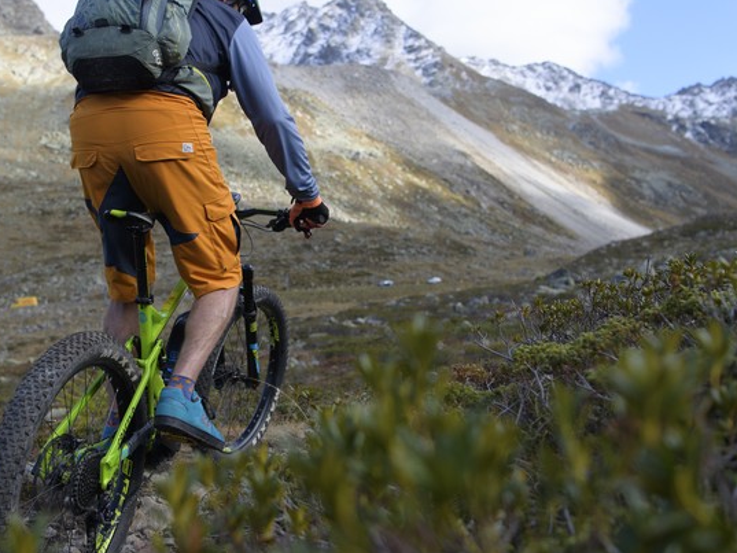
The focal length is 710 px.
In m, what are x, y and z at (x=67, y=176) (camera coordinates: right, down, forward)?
(-23.30, -7.78, 53.54)

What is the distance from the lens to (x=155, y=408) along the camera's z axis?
344cm

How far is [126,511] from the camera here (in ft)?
10.8

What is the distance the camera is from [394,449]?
3.68 ft

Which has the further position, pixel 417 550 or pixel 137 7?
pixel 137 7

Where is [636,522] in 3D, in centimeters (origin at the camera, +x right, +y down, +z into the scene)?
(37, 35, 104)

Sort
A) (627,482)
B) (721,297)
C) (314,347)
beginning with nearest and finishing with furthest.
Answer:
(627,482)
(721,297)
(314,347)

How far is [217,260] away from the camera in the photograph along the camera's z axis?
3.66 metres

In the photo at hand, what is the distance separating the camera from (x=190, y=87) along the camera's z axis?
3.45 m

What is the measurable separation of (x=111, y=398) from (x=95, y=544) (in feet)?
2.28

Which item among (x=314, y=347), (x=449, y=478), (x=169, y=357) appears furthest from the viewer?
(x=314, y=347)

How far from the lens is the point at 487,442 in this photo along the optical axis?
107 centimetres

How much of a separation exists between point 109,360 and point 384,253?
37242 mm

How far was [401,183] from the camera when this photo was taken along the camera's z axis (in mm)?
63603

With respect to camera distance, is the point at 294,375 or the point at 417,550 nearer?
the point at 417,550

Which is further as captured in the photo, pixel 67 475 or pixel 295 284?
pixel 295 284

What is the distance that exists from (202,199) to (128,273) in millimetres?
609

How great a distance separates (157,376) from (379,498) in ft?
7.63

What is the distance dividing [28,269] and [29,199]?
12180mm

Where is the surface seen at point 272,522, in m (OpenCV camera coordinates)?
(-0.25, 0.62, 1.78)

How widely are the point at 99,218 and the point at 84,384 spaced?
91 cm

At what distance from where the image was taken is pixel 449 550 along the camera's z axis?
1366 millimetres

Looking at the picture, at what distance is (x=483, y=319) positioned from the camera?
1425 centimetres
